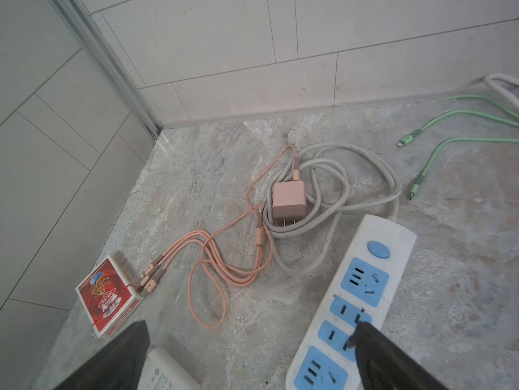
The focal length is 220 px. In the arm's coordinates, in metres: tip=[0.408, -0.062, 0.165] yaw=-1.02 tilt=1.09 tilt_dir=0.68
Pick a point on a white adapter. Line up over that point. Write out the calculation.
White adapter: at (165, 371)
Going straight down, the gripper lands at: (287, 349)
Gap right in the picture ≈ -0.119 m
Gap up in the picture ≈ -0.017 m
Picture right, in the arm's axes = (cos(yaw), sin(yaw)) = (cos(-1.02), sin(-1.02)) = (0.523, -0.852)
Picture up, in the arm's axes = (-sin(yaw), cos(yaw)) = (0.852, 0.523)
Move = gap right × picture right + gap up × picture up = -0.119 × (0.523, -0.852) + (-0.017) × (0.852, 0.523) = (-0.077, 0.092) m
Target = tip + move = (0.408, -0.062) + (-0.077, 0.092) = (0.331, 0.030) m
Length of the move = √((-0.077)² + 0.092²) = 0.120 m
Lined up to begin with (within 0.02 m)? 0.120 ≥ 0.02, so no
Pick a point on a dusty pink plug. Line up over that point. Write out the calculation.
Dusty pink plug: at (288, 202)
Going straight down, the gripper lands at: (287, 349)
Gap right in the picture ≈ 0.018 m
Gap up in the picture ≈ 0.143 m
Picture right, in the arm's axes = (cos(yaw), sin(yaw)) = (cos(-1.02), sin(-1.02)) = (0.523, -0.852)
Picture up, in the arm's axes = (-sin(yaw), cos(yaw)) = (0.852, 0.523)
Move = gap right × picture right + gap up × picture up = 0.018 × (0.523, -0.852) + 0.143 × (0.852, 0.523) = (0.131, 0.059) m
Target = tip + move = (0.408, -0.062) + (0.131, 0.059) = (0.539, -0.003) m
Length of the move = √(0.131² + 0.059²) = 0.144 m
Lined up to begin with (within 0.02 m)? 0.144 ≥ 0.02, so no
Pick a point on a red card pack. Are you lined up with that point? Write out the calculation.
Red card pack: at (107, 296)
Going straight down, the gripper lands at: (287, 349)
Gap right in the picture ≈ -0.225 m
Gap up in the picture ≈ 0.056 m
Picture right, in the arm's axes = (cos(yaw), sin(yaw)) = (cos(-1.02), sin(-1.02)) = (0.523, -0.852)
Picture up, in the arm's axes = (-sin(yaw), cos(yaw)) = (0.852, 0.523)
Move = gap right × picture right + gap up × picture up = -0.225 × (0.523, -0.852) + 0.056 × (0.852, 0.523) = (-0.070, 0.221) m
Target = tip + move = (0.408, -0.062) + (-0.070, 0.221) = (0.338, 0.159) m
Length of the move = √((-0.070)² + 0.221²) = 0.232 m
Lined up (within 0.02 m)? 0.232 ≥ 0.02, so no
